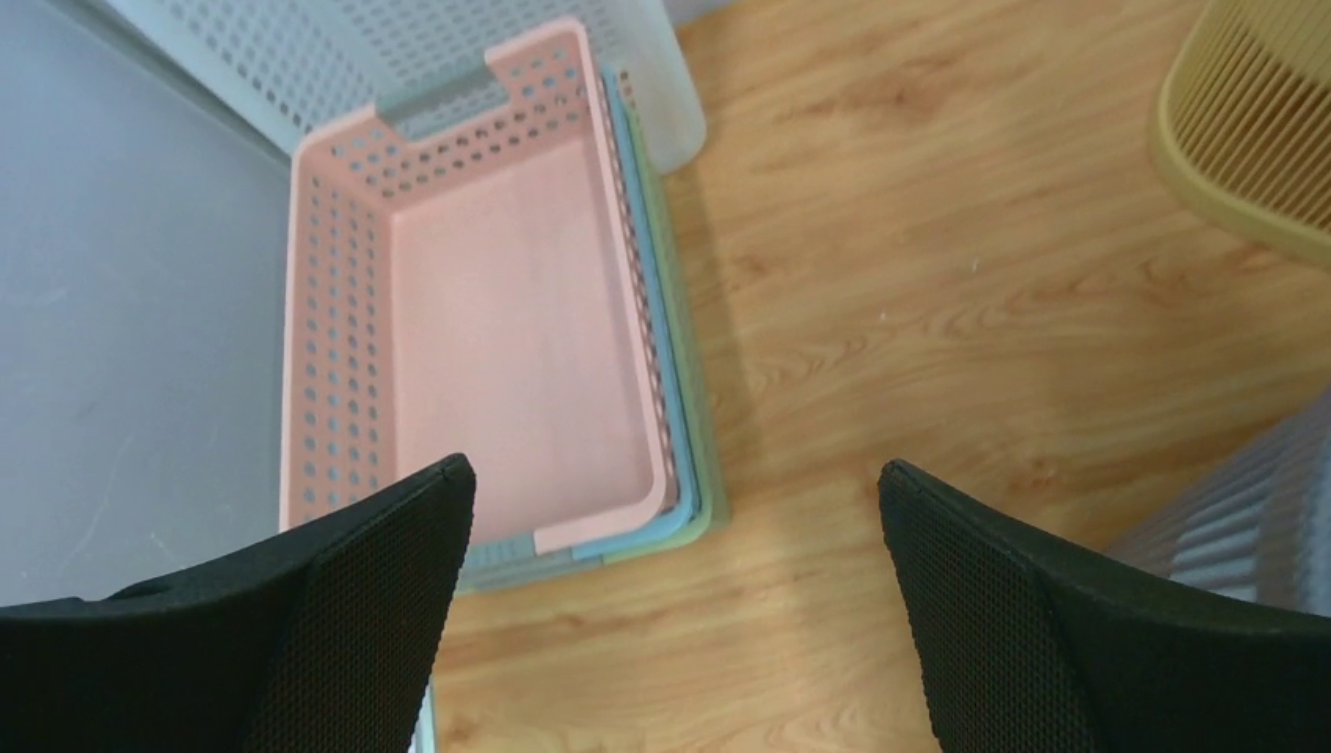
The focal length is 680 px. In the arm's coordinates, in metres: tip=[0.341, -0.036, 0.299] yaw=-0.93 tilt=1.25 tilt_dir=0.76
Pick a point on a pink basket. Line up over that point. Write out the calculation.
Pink basket: pixel (468, 330)
Going straight down, the gripper lands at: (835, 578)
Error right in the picture ≈ -0.220 m
Error up in the picture ≈ 0.154 m
Picture right, in the arm's axes = (cos(yaw), sin(yaw)) = (cos(-0.93), sin(-0.93)) = (0.598, -0.802)
Picture up, in the arm's axes = (-sin(yaw), cos(yaw)) = (0.802, 0.598)
Move = error right * picture right + error up * picture up = -0.220 * (0.598, -0.802) + 0.154 * (0.802, 0.598) = (-0.008, 0.269) m
Target = tip + move = (0.341, -0.036) + (-0.008, 0.269) = (0.333, 0.233) m
Length of the move = sqrt((-0.008)^2 + 0.269^2) = 0.269 m
Already lined up (within 0.02 m)? 0.269 >= 0.02, so no
